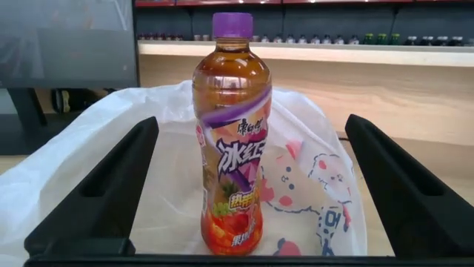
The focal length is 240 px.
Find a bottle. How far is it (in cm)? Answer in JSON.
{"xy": [231, 77], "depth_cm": 15.1}
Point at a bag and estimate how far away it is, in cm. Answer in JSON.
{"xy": [312, 207], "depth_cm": 28.0}
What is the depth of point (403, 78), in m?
0.440
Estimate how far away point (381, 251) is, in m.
0.249
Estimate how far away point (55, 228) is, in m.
0.064
